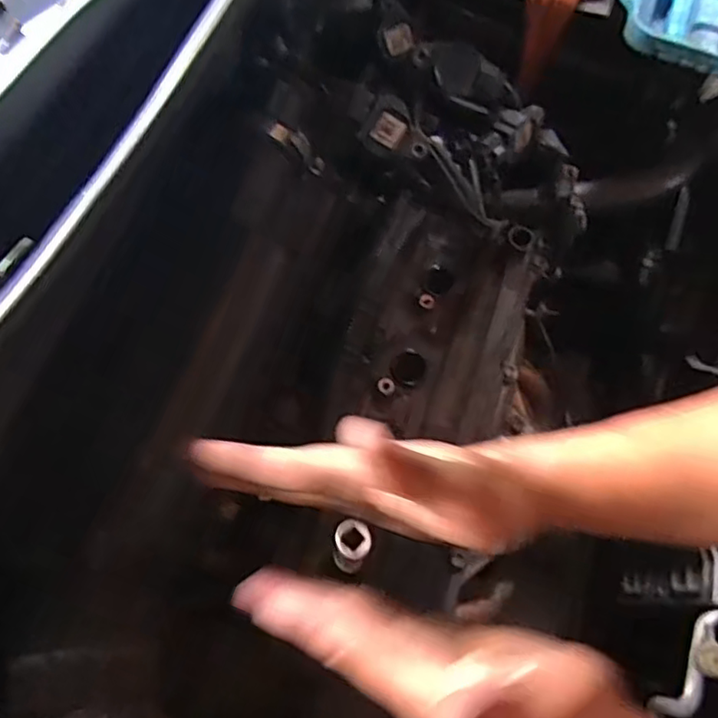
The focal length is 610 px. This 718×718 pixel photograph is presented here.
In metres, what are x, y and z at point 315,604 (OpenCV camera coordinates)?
(-0.021, 0.114, 0.289)

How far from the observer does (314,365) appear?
0.45 meters

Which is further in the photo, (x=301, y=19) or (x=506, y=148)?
(x=301, y=19)

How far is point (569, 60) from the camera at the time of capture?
2.179 feet

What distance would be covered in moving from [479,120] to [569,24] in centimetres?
20.7

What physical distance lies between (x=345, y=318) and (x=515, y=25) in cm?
41.8

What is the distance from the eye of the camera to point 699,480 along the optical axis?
31.5cm

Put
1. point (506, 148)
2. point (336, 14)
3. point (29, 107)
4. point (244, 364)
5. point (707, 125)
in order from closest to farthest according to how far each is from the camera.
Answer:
point (29, 107), point (244, 364), point (506, 148), point (336, 14), point (707, 125)

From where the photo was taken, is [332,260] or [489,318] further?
[489,318]

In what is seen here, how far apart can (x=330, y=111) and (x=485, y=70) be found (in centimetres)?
14.0

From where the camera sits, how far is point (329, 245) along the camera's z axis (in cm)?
44.6

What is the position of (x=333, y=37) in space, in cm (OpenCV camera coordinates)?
(-2.7, -33.2, 62.1)

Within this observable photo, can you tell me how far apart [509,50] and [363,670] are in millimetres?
650

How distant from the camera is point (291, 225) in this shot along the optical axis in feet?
1.40

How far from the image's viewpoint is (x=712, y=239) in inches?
26.79

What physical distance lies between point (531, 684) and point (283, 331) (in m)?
0.27

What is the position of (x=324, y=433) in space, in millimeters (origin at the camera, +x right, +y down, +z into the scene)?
(-26, 55, 454)

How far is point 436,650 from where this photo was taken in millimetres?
276

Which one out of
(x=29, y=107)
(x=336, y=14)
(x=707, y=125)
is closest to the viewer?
(x=29, y=107)

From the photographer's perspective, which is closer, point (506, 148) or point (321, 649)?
point (321, 649)

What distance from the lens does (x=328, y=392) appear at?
45.4 cm

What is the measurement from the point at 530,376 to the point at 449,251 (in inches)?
6.72

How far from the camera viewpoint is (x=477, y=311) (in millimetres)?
501
